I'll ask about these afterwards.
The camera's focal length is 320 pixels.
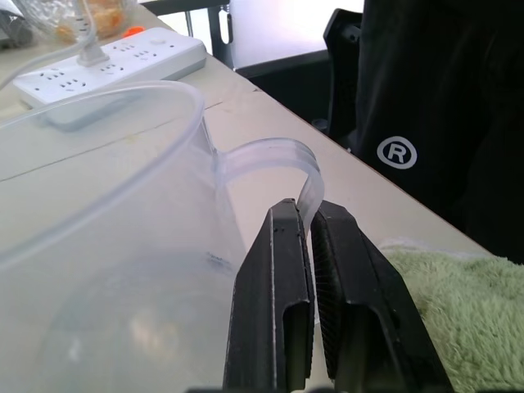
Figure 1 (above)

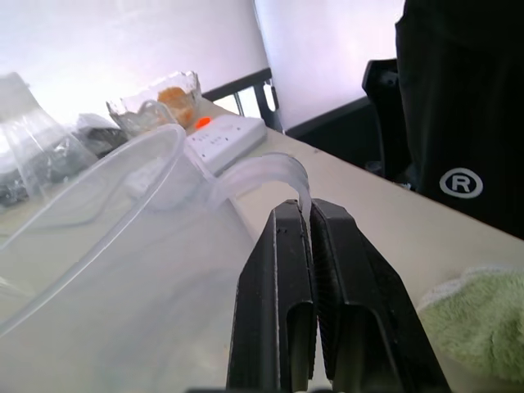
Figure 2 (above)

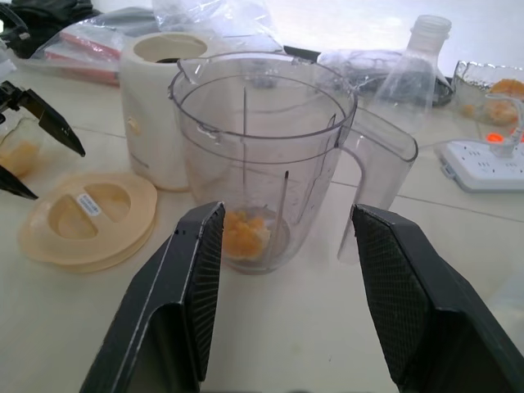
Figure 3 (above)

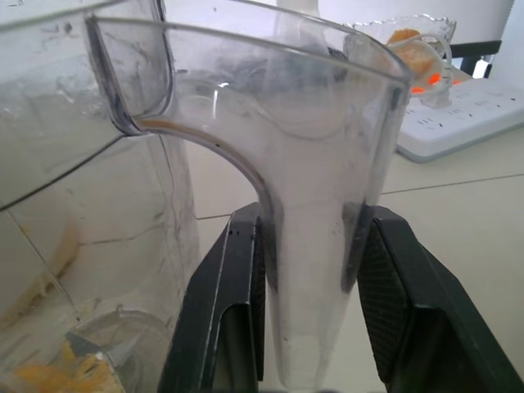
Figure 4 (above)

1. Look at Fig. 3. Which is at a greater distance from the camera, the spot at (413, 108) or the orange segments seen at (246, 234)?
the spot at (413, 108)
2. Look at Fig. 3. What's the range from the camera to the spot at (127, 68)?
roughly 0.328 m
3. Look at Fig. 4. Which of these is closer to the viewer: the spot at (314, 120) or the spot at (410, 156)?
the spot at (314, 120)
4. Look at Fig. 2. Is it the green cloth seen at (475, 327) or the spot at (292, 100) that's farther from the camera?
the spot at (292, 100)
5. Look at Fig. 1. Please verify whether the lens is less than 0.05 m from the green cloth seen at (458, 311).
no
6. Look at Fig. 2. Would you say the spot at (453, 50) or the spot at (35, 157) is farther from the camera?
the spot at (35, 157)
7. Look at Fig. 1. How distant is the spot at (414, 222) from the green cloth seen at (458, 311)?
roughly 0.111 m
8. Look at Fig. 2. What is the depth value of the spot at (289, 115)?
roughly 0.998 m
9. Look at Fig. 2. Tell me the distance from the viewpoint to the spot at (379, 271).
roughly 0.066 m
